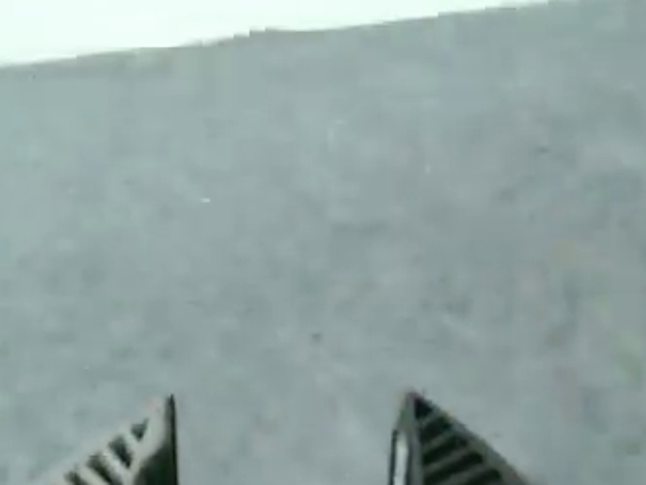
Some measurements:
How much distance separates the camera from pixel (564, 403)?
31.7 centimetres.
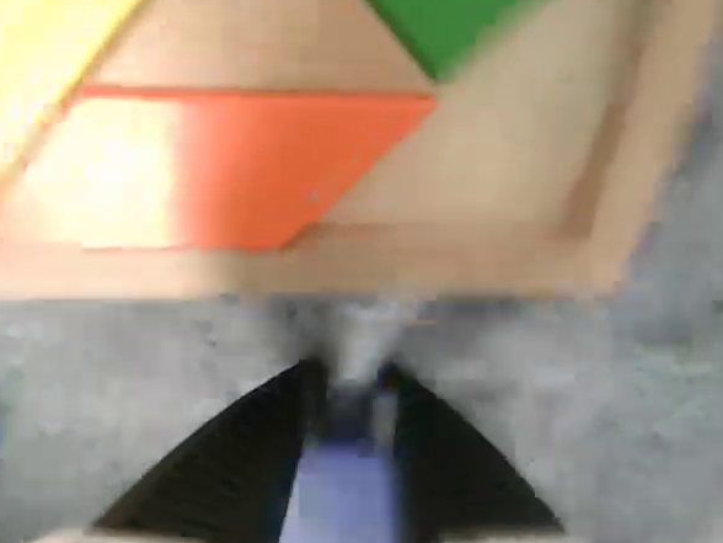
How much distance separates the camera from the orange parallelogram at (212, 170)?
8.0 centimetres.
